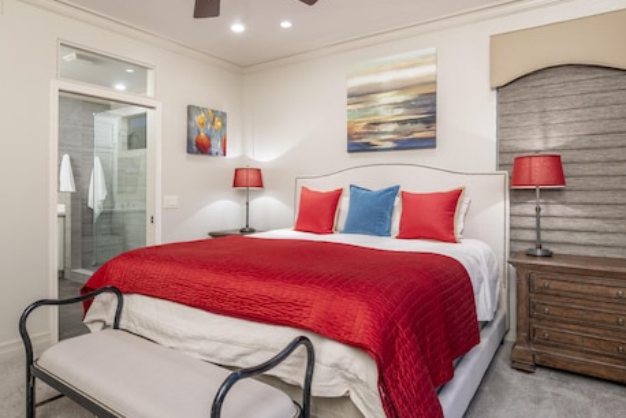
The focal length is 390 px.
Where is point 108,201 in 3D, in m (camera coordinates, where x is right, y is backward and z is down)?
(-2.25, -4.30, -0.09)

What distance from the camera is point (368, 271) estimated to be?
6.02 feet

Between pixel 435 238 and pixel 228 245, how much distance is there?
4.94ft

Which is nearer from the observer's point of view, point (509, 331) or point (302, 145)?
point (509, 331)

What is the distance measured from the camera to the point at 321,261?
6.82 ft

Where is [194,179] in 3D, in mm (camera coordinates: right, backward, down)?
(-1285, -4230, -328)

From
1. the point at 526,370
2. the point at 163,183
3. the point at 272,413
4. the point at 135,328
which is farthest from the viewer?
the point at 163,183

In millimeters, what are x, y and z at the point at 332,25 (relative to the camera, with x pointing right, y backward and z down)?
(184, -3514, -1705)

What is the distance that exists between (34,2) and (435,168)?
3.49m

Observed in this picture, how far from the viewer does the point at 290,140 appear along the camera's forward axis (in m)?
4.44

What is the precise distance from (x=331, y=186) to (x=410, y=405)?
276cm

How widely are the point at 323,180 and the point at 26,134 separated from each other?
2571 mm

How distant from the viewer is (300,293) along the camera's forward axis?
5.33ft

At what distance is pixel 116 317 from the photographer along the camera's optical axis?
220 centimetres

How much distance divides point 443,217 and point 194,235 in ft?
8.59

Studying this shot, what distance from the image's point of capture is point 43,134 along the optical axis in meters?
3.00

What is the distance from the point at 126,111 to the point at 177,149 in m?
0.64

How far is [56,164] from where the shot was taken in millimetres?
3069

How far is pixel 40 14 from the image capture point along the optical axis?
2.95m

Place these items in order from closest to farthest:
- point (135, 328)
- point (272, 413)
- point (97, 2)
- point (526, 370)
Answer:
point (272, 413)
point (135, 328)
point (526, 370)
point (97, 2)

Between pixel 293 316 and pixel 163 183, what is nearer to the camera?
pixel 293 316

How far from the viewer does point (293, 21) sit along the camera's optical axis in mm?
3433

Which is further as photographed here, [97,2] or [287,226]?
[287,226]
